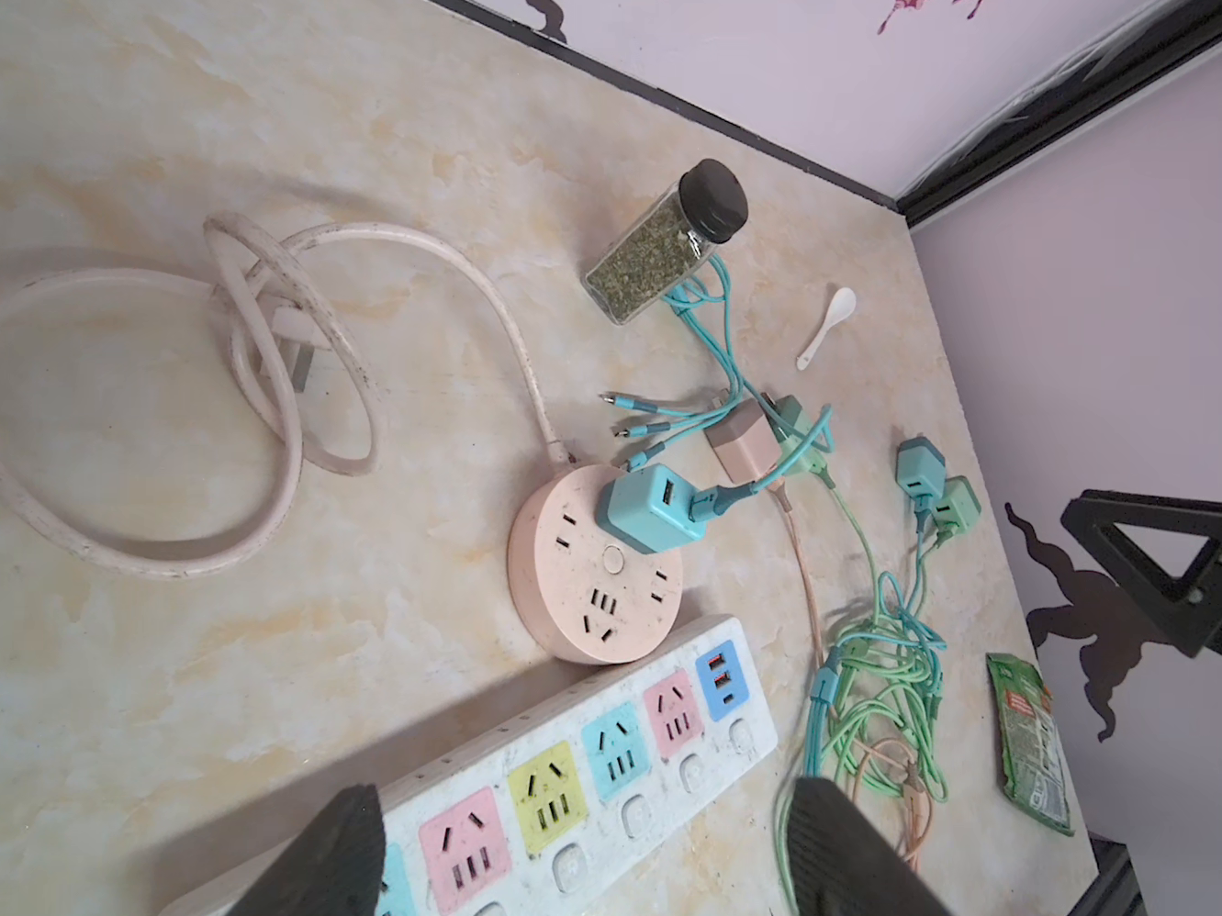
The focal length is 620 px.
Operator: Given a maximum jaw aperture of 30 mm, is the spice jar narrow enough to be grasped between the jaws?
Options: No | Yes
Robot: No
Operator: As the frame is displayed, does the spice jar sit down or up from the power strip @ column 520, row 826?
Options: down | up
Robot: up
